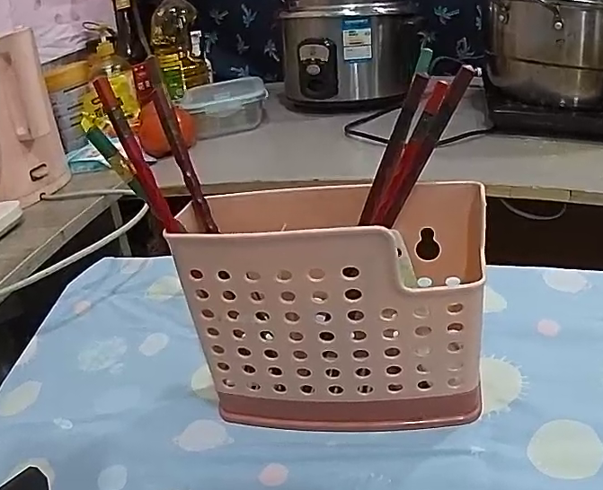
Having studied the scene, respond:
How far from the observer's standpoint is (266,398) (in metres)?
0.367

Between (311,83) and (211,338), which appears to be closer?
(211,338)

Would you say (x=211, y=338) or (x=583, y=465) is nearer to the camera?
(x=583, y=465)

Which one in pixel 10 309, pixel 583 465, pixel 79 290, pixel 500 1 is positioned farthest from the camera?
pixel 500 1

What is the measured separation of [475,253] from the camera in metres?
0.333

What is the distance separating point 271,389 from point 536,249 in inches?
21.49

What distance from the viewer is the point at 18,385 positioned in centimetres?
46.8

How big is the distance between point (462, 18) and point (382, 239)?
1.002 meters

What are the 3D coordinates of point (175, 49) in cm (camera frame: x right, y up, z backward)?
(-26.0, 39.6, -105.5)

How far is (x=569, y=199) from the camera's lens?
1.991ft

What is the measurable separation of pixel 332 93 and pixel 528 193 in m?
0.439

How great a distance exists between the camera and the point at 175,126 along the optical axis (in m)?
0.351

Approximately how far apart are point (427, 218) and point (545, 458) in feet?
0.556

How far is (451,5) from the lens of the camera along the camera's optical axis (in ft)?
3.611

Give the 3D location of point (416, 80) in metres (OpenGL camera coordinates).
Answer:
(0.064, 0.100, -0.319)

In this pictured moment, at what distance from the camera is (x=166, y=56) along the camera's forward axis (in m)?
1.058

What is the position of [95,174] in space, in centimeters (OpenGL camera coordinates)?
(-30.6, 11.4, -78.8)

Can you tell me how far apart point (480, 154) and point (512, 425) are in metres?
0.477

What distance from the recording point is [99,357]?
0.482 m

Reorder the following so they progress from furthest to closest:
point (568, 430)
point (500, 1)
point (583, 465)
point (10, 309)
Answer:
point (500, 1) → point (10, 309) → point (568, 430) → point (583, 465)

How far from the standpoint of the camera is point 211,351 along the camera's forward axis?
36.2 centimetres

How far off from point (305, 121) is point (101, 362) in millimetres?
609

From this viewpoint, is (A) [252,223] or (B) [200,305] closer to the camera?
(B) [200,305]
